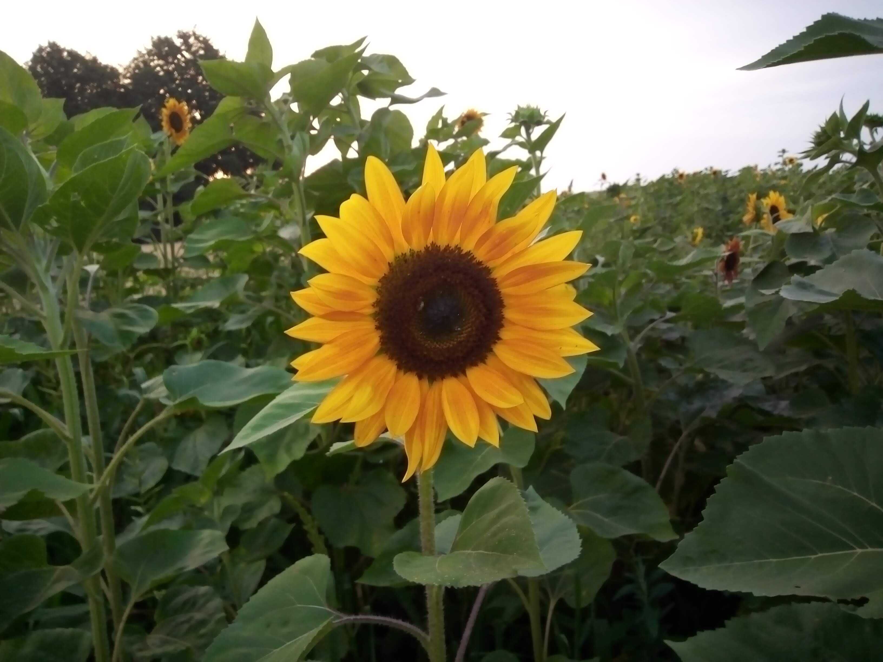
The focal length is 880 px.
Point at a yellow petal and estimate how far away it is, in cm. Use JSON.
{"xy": [386, 198], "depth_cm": 46.6}
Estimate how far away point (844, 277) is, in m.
0.55
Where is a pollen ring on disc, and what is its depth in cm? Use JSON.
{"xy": [438, 311], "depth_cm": 49.8}
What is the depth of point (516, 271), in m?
0.49
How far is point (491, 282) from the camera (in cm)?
49.4
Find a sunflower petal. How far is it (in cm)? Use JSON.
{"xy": [531, 358], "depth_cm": 49.0}
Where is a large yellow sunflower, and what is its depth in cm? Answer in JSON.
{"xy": [437, 309], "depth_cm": 49.9}
